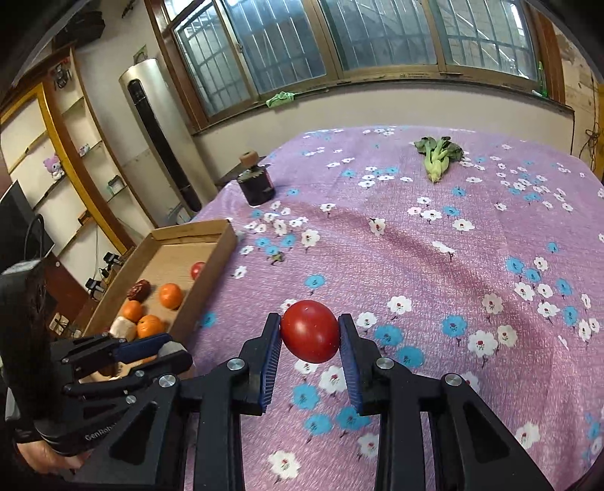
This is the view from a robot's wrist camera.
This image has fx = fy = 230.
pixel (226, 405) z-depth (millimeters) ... 57
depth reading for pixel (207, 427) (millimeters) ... 48
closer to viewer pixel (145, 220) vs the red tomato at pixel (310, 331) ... red tomato at pixel (310, 331)
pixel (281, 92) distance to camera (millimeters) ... 1176
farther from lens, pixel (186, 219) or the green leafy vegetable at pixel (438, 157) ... pixel (186, 219)
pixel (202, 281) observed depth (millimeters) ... 256
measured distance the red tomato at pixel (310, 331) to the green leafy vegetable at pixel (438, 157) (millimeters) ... 362
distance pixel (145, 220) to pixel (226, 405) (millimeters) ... 2223
